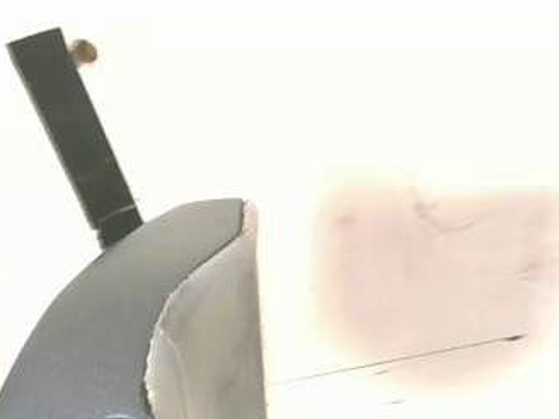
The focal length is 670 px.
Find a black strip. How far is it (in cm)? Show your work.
Position in the image: (45, 67)
Edge pixels: (53, 147), (102, 126)
Size in pixels = sqrt((102 - 53)^2 + (147 - 126)^2) = 53 px
Actual size ≈ 1.8 cm
Distance = focal length * actual size / size in pixels = 670 * 1.8 / 53 = 22.8 cm
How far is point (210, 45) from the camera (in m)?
0.204
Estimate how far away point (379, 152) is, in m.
0.217
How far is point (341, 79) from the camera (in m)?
0.206
